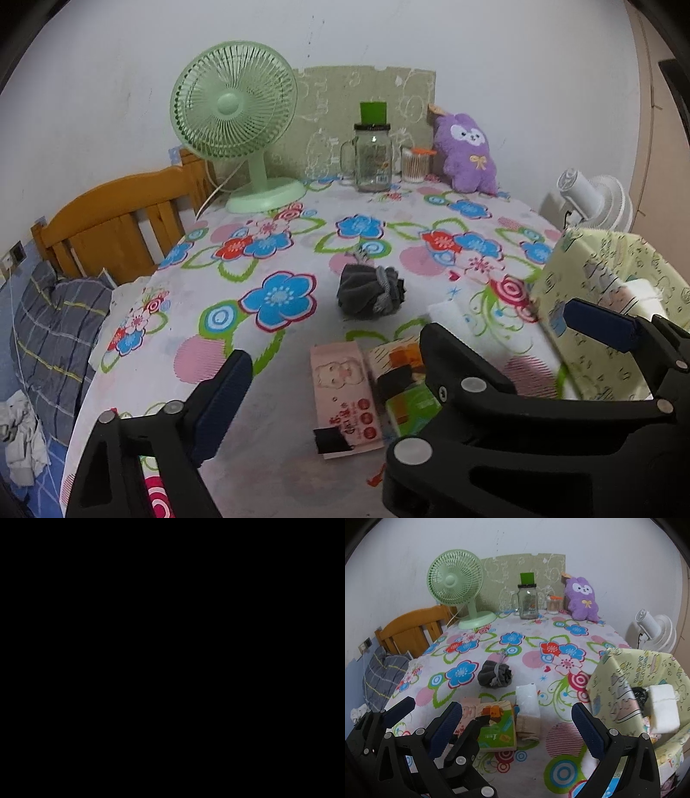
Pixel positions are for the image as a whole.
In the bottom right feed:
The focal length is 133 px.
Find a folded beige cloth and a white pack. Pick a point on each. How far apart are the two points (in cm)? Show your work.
Folded beige cloth: pixel (528, 725), depth ≈ 17.1 cm
White pack: pixel (527, 701), depth ≈ 19.8 cm
Difference across the image ≈ 2.8 cm
Depth difference = 19.8 − 17.1 = 2.7 cm
Straight-line distance = √(difference across the image² + depth difference²) = √(2.8² + 2.7²) = 3.9 cm
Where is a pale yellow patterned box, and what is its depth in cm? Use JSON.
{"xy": [625, 690], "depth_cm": 9.6}
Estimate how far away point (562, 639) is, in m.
0.361
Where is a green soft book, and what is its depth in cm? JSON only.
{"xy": [498, 725], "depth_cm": 16.2}
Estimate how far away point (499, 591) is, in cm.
56.0
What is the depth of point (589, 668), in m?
0.261
